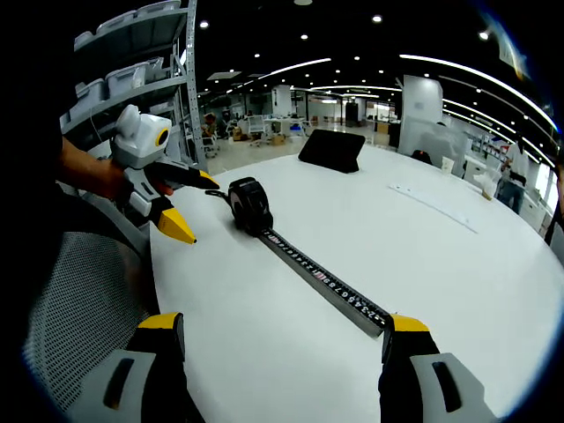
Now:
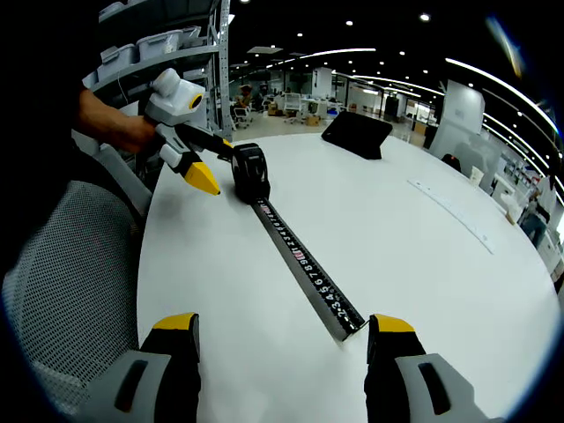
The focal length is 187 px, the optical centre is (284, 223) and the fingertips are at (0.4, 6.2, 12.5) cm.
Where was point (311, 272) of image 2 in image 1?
[336, 288]
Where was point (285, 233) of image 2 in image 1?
[300, 258]
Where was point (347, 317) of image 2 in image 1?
[376, 316]
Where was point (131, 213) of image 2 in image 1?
[137, 254]
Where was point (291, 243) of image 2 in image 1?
[309, 267]
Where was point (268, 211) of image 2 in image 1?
[277, 240]
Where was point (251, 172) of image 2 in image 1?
[255, 206]
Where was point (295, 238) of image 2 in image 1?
[311, 261]
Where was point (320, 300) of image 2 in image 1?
[350, 308]
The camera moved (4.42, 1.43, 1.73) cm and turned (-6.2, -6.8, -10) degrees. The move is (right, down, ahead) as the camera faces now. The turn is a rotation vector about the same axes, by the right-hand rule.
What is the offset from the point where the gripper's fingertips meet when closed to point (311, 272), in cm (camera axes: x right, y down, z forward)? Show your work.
Same point in image 1: (336, 288)
Lens distortion: small
With the camera's turn undone = (336, 288) rotated by (6.2, 6.8, 10) degrees = (348, 278)
Shift in x = 348 - 311 = 37 px
Pixels from centre = 348 - 284 = 64 px
Depth = (focal length × move right - pixels from centre × move ahead) / shift = (187 × 4.42 - 64 × 1.73) / 37 = (826.54 - 110.72) / 37 = 715.82 / 37 = 19.3 cm
Right of the camera ≈ 2.9 cm
Down from the camera ≈ 5.3 cm
Offset = (right, down, depth) - fingertips = (2.9, 5.3, 19.3) - (0.4, 6.2, 12.5) = (2.5, -0.9, 6.8) cm
Between the fingers? no
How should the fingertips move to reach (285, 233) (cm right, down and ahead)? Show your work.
Same point in image 1: (300, 258)
Lens distortion: small
With the camera's turn undone = (300, 258) rotated by (6.2, 6.8, 10) degrees = (318, 242)
Shift in x = 318 - 285 = 33 px
Pixels from centre = 318 - 284 = 34 px
Depth = (focal length × move right - pixels from centre × move ahead) / shift = (187 × 4.42 - 34 × 1.73) / 33 = (826.54 - 58.82) / 33 = 767.72 / 33 = 23.3 cm
Right of the camera = (x - centre x) × depth / focal length = (285 - 284) × 23.3 / 187 = 0.1 cm
Down from the camera = (y - centre y) × depth / focal length = (233 - 223) × 23.3 / 187 = 1.2 cm
Offset = (right, down, depth) - fingertips = (0.1, 1.2, 23.3) - (0.4, 6.2, 12.5) = (-0.3, -5.0, 10.8) cm
Between the fingers? no
